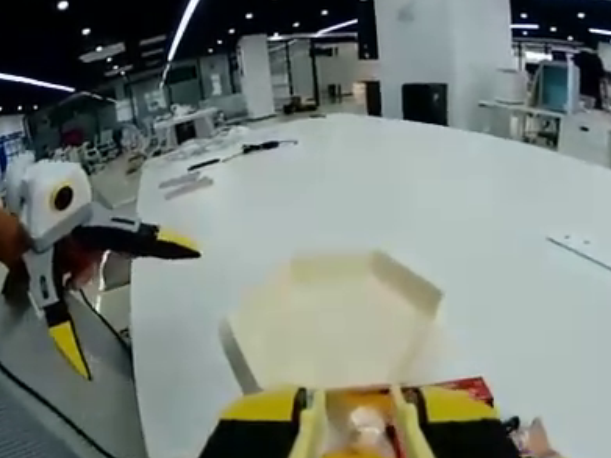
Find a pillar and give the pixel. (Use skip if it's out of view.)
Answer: (439, 35)
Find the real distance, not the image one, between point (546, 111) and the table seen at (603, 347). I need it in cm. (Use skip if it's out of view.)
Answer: 233.5
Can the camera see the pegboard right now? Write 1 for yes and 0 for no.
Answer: 0
